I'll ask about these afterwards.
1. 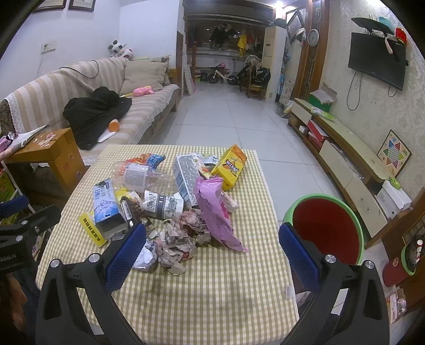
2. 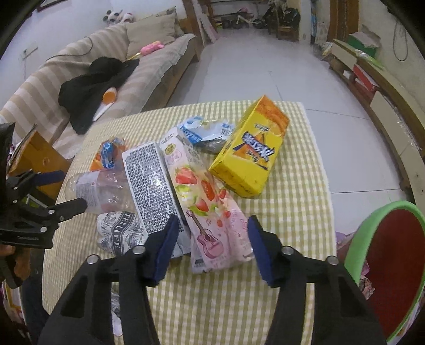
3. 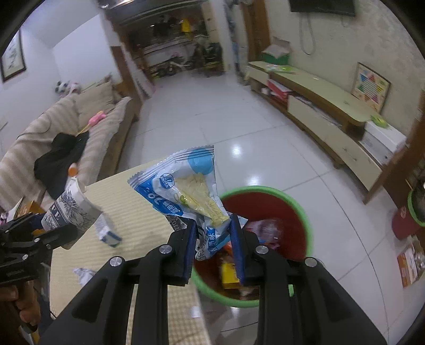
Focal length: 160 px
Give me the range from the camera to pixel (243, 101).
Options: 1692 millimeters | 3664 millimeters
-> 1692 millimeters
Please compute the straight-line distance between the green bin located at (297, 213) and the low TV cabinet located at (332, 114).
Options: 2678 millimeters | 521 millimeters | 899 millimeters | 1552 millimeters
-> 899 millimeters
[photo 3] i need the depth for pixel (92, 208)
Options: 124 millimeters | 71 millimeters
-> 124 millimeters
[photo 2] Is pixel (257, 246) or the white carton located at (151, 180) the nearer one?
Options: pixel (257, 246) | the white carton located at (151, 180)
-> pixel (257, 246)
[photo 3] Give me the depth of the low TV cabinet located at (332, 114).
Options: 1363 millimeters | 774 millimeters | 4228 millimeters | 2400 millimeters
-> 774 millimeters
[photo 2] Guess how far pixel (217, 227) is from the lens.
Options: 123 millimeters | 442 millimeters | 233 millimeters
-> 123 millimeters
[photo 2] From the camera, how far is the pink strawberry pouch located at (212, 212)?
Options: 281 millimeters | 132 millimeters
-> 132 millimeters
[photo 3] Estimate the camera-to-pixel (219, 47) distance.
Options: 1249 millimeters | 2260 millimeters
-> 2260 millimeters
